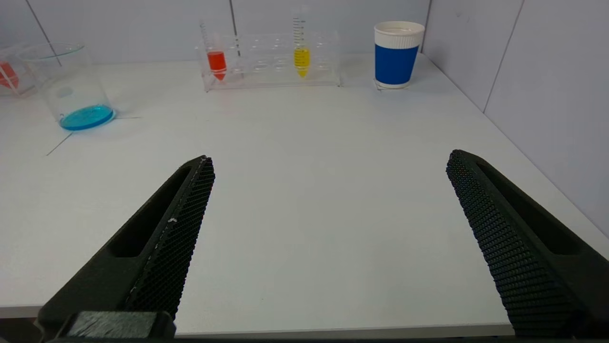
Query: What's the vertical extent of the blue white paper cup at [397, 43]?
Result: 90 mm
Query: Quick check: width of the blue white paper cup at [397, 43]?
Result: 64 mm
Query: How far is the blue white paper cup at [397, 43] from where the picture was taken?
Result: 467 mm
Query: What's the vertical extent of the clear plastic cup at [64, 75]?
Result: 103 mm
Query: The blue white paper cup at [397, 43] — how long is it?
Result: 109 mm
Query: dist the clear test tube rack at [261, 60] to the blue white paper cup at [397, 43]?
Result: 277 mm
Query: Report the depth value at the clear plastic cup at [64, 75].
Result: 398 mm
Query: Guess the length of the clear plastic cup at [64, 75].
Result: 129 mm
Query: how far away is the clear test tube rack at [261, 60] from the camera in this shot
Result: 621 mm
